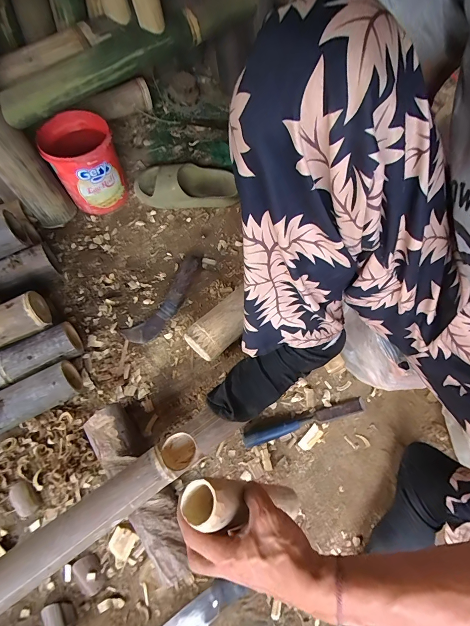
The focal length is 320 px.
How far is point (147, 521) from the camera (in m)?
0.481
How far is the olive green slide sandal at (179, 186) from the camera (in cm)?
75.4
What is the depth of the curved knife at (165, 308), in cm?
65.4
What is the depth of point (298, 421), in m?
0.555
